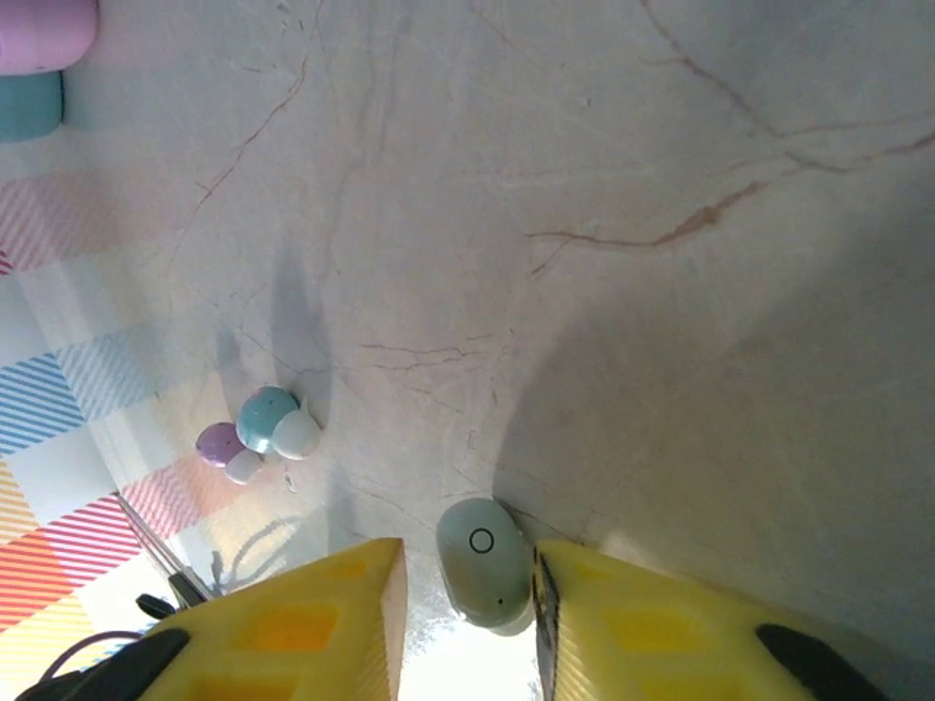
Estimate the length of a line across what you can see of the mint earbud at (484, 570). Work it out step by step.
Physical size ≈ 2.1 cm
Edge pixels: (483, 498), (486, 628)
Apparent size = sqrt((486 - 483)^2 + (628 - 498)^2) = 130 px
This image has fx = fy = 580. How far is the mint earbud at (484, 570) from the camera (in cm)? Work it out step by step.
Distance = focal length * physical size / apparent size = 580 * 2.1 / 130 = 9.4 cm
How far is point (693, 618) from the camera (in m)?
0.067
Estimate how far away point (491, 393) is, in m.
0.094
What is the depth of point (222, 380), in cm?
19.6
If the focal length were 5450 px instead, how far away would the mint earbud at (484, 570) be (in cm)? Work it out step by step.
Distance = focal length * physical size / apparent size = 5450 * 2.1 / 130 = 88.0 cm
